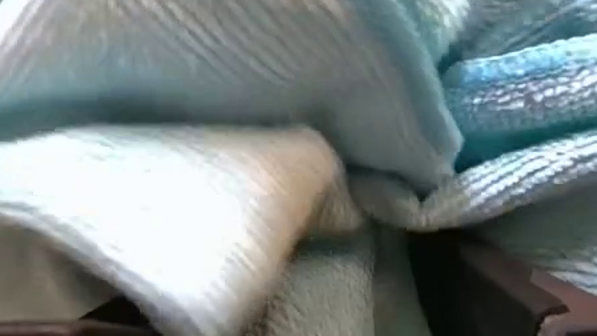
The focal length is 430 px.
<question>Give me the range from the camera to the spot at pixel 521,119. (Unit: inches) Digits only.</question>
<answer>3.3</answer>
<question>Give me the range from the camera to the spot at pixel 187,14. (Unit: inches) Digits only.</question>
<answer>2.7</answer>
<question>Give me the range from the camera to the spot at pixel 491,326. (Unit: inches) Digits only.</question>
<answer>2.8</answer>
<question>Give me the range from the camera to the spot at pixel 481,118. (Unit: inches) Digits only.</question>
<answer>3.4</answer>
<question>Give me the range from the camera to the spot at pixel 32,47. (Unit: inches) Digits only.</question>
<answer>2.8</answer>
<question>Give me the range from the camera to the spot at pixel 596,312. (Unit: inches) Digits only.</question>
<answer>2.4</answer>
